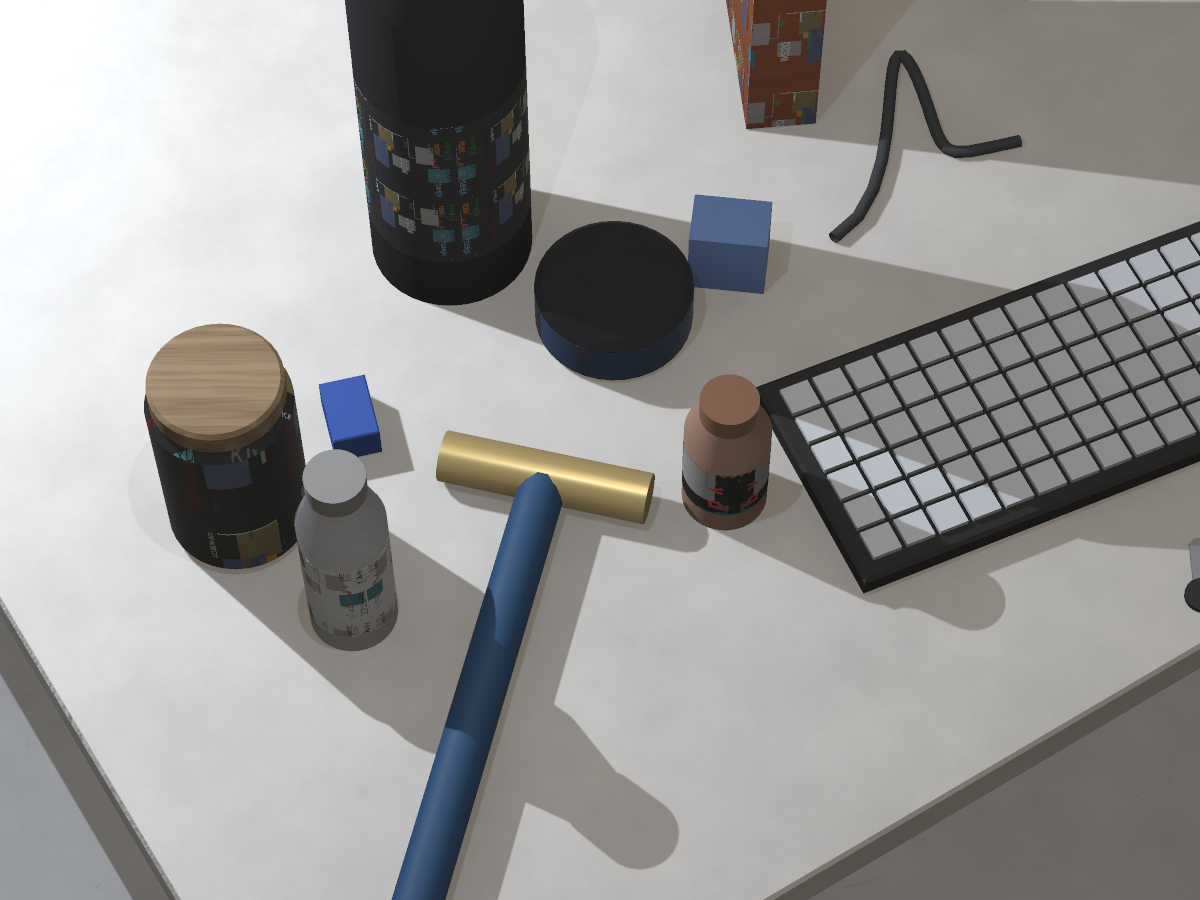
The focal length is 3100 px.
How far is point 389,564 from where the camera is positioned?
60.05 inches

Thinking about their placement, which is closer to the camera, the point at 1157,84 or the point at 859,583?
the point at 859,583

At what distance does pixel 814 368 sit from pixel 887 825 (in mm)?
260

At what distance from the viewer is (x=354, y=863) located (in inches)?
59.22

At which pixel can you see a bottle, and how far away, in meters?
(726, 454), 1.546 meters

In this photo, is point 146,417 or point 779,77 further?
point 779,77

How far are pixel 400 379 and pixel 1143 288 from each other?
1.317 feet

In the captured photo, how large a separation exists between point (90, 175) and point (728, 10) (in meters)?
0.375

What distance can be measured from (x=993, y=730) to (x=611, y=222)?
0.345 m

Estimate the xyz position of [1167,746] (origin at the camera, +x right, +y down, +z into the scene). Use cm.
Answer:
(46.8, 24.5, 256.0)

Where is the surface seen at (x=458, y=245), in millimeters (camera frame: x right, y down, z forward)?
(-74, -108, 1631)

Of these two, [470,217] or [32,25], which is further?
[32,25]

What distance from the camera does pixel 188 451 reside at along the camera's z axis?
1499 mm

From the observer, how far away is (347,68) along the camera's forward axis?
1765mm

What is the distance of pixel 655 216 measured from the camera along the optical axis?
5.606 ft

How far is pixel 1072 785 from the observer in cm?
254.2

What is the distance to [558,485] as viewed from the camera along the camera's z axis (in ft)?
5.217

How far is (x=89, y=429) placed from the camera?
163.6cm
